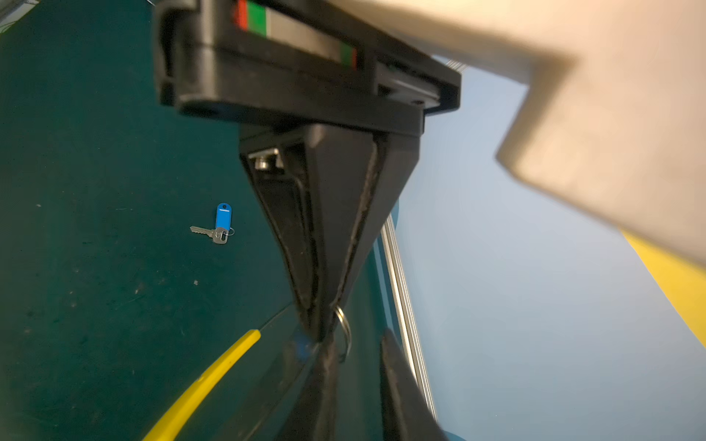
Which sideways direction, left or right, would not bring the gripper nearer to the blue tag located at column 224, row 208 as the camera sees it?
Right
If this photo were mirrored horizontally, on which side of the silver key located at column 219, row 235 would the gripper appear, right or left?
Left
Where would the blue tag located at column 224, row 208 land, bottom or top, once the image is given a quarter-turn counterclockwise?
Bottom
Would the silver key located at column 219, row 235 appear on the right or left if this photo were shown unmirrored?
Left
